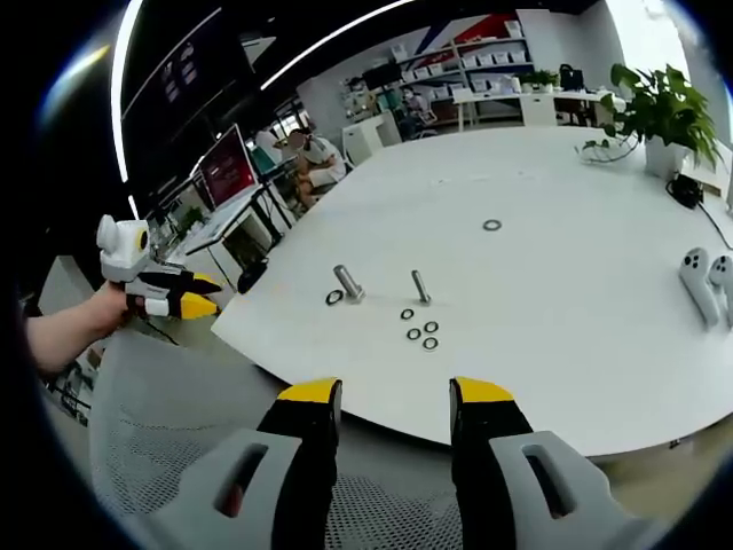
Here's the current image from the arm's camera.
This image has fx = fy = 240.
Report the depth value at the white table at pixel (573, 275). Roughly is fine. ~0.27 meters.
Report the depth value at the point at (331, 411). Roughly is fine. ~0.08 meters.
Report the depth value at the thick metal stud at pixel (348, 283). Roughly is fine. ~0.38 meters.
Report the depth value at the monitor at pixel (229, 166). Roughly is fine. ~0.68 meters.
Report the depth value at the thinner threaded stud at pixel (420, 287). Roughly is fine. ~0.32 meters.
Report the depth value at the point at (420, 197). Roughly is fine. ~0.60 meters.
